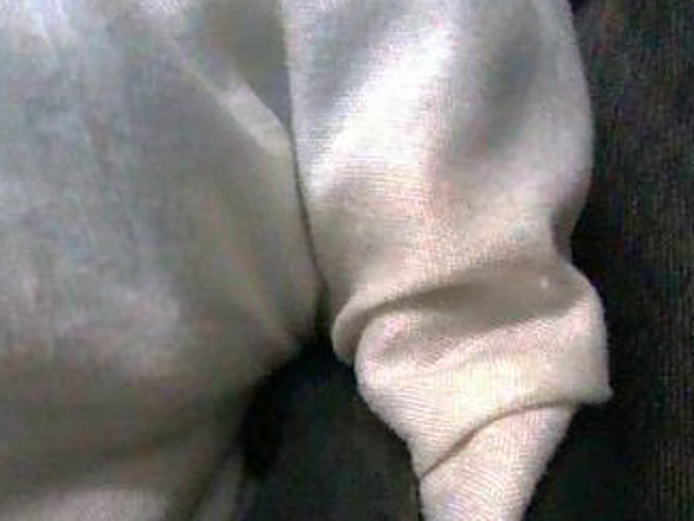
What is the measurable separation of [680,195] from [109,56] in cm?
6.2

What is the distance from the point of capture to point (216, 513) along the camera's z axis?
75 millimetres

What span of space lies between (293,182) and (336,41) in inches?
0.50

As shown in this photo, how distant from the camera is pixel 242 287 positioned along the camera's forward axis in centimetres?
7.5

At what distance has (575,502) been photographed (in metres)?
0.062

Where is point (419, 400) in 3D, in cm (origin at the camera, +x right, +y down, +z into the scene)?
(0.6, 1.2, 7.1)

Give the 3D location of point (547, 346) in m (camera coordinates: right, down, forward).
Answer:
(0.017, 0.007, 0.070)

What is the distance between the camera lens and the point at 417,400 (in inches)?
2.80

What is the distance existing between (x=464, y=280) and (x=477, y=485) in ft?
0.058

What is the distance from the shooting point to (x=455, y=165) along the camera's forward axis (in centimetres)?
7.5

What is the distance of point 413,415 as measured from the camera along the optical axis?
0.071m

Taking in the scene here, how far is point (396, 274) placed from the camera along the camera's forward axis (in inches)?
2.92

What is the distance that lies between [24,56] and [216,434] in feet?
0.114

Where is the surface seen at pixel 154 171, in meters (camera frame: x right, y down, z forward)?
(-0.015, -0.007, 0.070)

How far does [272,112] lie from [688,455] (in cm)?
5.8

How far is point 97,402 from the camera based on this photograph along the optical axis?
0.066m

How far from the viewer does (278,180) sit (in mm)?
77
